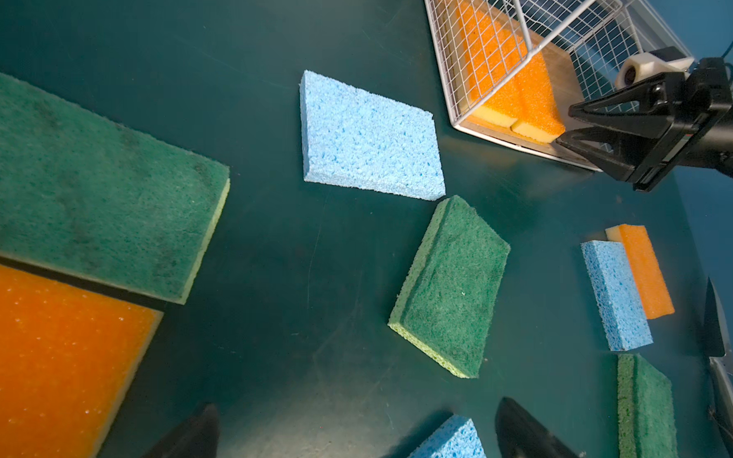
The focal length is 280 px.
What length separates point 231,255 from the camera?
0.15 metres

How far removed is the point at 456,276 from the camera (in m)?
0.20

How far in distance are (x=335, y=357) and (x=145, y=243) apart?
11.4 cm

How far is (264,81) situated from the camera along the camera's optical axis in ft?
0.63

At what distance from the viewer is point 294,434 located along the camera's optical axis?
0.14 metres

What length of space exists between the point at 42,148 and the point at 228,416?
0.14 m

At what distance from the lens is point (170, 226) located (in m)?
0.13

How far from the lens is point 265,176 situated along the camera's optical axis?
17.6cm

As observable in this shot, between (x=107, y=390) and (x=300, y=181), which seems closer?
(x=107, y=390)

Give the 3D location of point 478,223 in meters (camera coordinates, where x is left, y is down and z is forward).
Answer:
(-0.090, -0.004, 0.227)

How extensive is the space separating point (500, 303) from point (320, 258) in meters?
0.17

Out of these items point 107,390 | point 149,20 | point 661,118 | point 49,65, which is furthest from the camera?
point 661,118

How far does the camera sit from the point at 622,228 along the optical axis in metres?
0.36

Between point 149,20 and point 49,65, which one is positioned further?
point 149,20

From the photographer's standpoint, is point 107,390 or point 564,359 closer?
point 107,390

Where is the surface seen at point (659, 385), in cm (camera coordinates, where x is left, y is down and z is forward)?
(-31.6, 15.8, 30.3)

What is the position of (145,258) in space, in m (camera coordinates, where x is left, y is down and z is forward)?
(0.099, 0.012, 0.121)

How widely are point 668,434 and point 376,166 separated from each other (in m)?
0.40

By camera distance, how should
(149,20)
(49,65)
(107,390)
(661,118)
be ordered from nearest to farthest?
(107,390) < (49,65) < (149,20) < (661,118)

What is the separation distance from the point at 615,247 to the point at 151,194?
462 mm

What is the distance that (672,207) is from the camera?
518 mm

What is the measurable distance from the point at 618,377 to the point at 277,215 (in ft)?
1.26

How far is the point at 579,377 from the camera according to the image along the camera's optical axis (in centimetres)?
27.1
